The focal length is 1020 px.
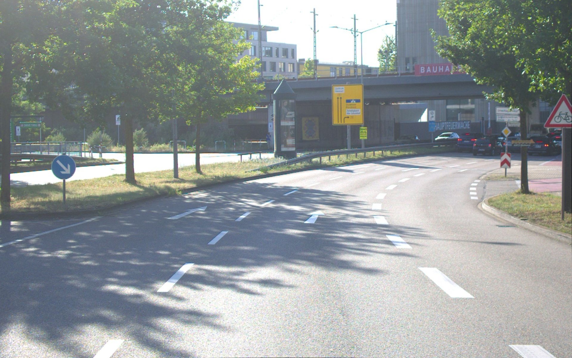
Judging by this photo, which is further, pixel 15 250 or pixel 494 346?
pixel 15 250

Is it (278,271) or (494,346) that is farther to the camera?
(278,271)

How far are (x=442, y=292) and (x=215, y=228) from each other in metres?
9.61

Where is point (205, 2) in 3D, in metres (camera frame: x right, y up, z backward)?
(-2.98, 6.48, -38.58)

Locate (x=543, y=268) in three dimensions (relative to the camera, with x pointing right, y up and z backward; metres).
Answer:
(3.70, -1.32, -14.57)

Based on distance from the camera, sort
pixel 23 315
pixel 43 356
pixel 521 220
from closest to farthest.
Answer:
pixel 43 356 < pixel 23 315 < pixel 521 220

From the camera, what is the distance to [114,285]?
39.1 feet

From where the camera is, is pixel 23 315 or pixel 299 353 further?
pixel 23 315

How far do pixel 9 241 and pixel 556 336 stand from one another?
10678 mm

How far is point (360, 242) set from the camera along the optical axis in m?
18.4

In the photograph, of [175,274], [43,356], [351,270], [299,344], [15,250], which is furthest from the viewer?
[15,250]

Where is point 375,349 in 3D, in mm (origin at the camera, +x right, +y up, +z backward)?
(748, -1409, -8324)

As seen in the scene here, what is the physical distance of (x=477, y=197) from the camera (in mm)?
35804

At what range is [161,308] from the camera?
10.3 meters

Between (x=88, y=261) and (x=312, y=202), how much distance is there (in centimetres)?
1768

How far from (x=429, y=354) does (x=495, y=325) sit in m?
1.68

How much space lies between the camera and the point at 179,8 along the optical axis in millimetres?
37789

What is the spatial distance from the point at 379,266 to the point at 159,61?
24.4 meters

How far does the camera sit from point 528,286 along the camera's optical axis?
12467mm

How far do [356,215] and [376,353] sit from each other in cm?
1803

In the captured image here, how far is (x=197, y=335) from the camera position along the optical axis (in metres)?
8.76

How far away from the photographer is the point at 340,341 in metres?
8.63

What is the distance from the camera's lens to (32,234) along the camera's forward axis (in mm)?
18506
